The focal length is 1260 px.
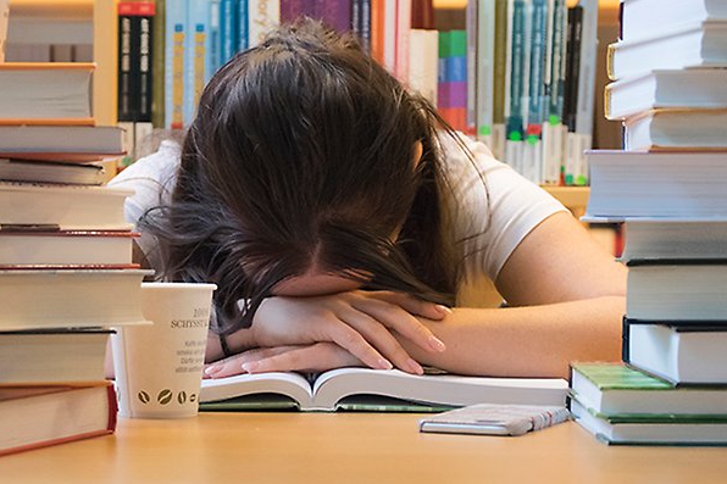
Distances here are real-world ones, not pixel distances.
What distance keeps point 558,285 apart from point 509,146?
0.63 meters

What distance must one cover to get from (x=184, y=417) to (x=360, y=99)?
0.41 meters

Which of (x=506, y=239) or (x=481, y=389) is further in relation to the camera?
(x=506, y=239)

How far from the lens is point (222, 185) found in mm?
1205

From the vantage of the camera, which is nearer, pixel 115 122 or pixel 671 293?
pixel 671 293

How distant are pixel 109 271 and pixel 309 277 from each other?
0.45 m

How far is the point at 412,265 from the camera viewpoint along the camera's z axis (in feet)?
4.78

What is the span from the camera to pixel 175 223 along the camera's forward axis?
4.49 feet

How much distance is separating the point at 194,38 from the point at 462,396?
50.5 inches

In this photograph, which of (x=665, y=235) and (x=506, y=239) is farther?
(x=506, y=239)

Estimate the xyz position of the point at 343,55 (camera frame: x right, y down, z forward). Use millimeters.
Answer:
(-21, -194, 1306)

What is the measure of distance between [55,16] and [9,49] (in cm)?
20

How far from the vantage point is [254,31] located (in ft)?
7.02

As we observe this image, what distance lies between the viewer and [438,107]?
2160mm

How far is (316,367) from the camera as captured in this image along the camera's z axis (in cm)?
116

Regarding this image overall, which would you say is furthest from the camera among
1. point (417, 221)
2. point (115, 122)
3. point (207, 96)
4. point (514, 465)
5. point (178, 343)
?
point (115, 122)

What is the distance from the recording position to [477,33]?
2160 millimetres

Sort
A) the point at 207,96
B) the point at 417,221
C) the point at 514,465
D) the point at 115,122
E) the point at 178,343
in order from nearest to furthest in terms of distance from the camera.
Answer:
the point at 514,465 < the point at 178,343 < the point at 207,96 < the point at 417,221 < the point at 115,122

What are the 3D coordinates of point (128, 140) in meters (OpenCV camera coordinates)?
(-0.39, -0.17, 2.10)

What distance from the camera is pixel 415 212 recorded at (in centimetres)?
150

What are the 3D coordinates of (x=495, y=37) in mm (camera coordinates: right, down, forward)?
(226, -350, 2154)

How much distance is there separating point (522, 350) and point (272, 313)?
0.25 metres

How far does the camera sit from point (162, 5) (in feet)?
6.99
